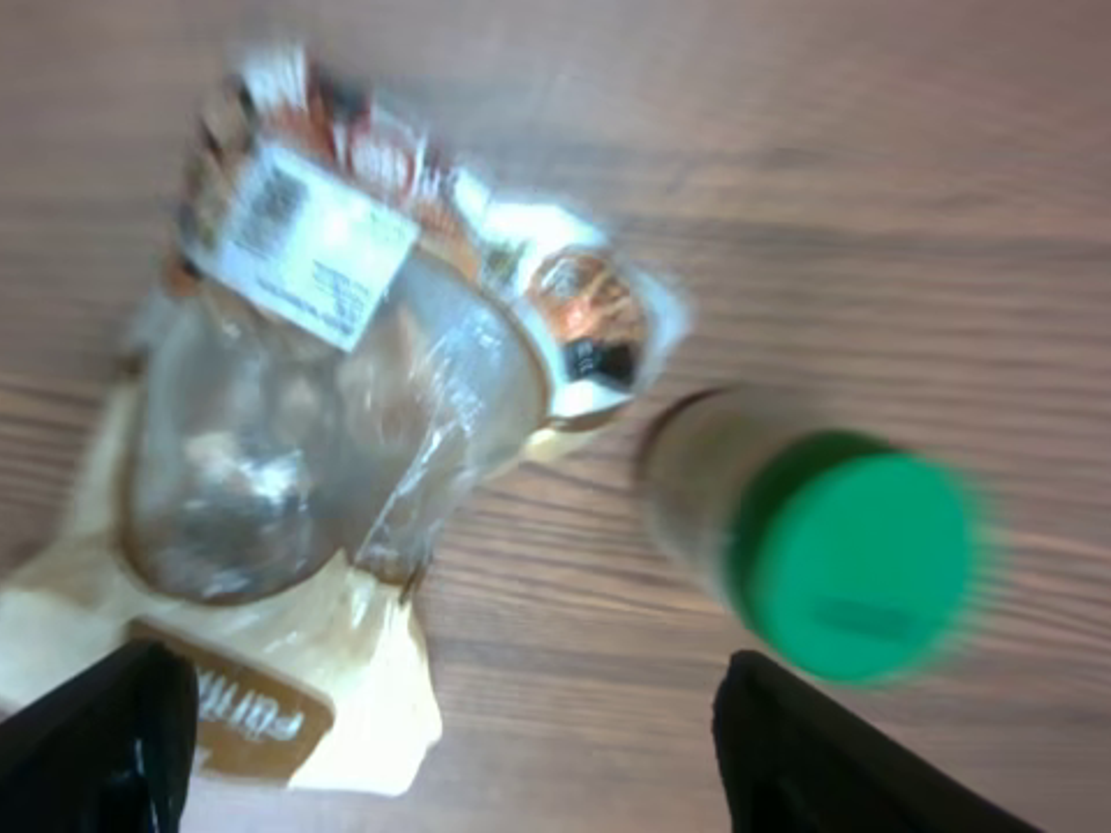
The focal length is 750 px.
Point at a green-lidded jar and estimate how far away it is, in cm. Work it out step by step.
Pixel: (818, 521)
Edge pixels: (759, 637), (851, 430)
Span in the image = √((851 - 759)² + (637 - 430)²) = 227 px
Actual span ≈ 6.1 cm
Depth = focal length · actual span / span in the image = 750 · 6.1 / 227 = 20.2 cm
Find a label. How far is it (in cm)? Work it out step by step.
Pixel: (313, 246)
Edge pixels: (233, 204), (386, 292)
Span in the image = √((386 - 233)² + (292 - 204)²) = 177 px
Actual span ≈ 4.9 cm
Depth = focal length · actual span / span in the image = 750 · 4.9 / 177 = 20.8 cm
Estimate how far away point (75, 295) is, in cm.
23.4
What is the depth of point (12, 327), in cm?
23.4
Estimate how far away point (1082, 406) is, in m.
0.296
